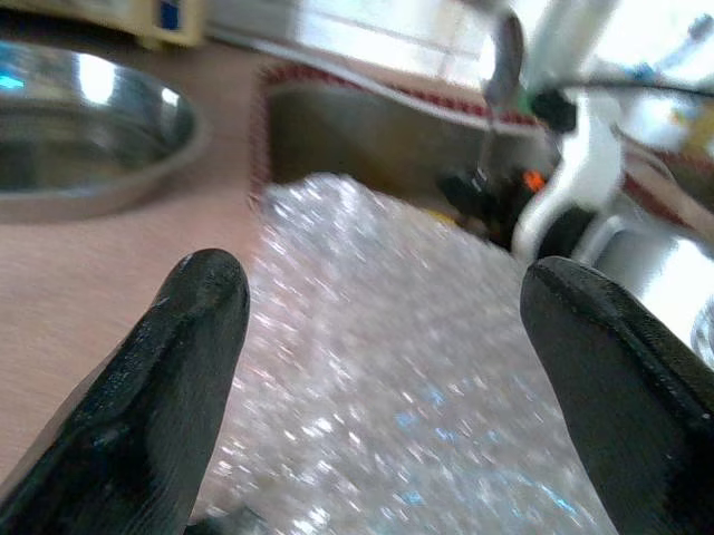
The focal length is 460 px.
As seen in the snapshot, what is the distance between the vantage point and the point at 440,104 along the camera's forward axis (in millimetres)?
523

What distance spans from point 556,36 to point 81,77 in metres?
0.488

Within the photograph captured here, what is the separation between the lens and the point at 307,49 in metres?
0.517

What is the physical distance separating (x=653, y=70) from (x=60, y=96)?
61.3cm

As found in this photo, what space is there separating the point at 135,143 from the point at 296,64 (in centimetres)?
25.1

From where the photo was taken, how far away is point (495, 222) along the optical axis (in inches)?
11.42

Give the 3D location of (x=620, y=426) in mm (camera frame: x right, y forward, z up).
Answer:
(41, 70, -25)

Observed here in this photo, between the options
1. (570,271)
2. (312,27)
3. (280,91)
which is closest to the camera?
(570,271)

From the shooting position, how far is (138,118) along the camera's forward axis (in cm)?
27.5

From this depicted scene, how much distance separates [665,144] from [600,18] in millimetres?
203

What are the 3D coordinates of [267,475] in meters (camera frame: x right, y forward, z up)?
(-0.027, 0.129, -0.060)

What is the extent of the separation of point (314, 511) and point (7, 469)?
0.293 feet

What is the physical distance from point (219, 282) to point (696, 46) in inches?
25.95

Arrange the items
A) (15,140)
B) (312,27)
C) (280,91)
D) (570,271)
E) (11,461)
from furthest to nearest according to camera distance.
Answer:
(312,27)
(280,91)
(15,140)
(11,461)
(570,271)

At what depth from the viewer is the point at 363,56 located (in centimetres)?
54.5

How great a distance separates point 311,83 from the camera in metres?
0.467

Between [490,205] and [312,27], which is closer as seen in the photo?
[490,205]

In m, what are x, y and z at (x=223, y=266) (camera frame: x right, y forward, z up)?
(-0.028, 0.092, 0.000)

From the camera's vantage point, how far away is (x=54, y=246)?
0.194 m

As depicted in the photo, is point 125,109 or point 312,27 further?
point 312,27

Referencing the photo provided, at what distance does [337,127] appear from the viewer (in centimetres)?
50.2

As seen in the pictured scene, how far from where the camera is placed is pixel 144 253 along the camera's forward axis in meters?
0.206

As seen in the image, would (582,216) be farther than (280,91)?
No
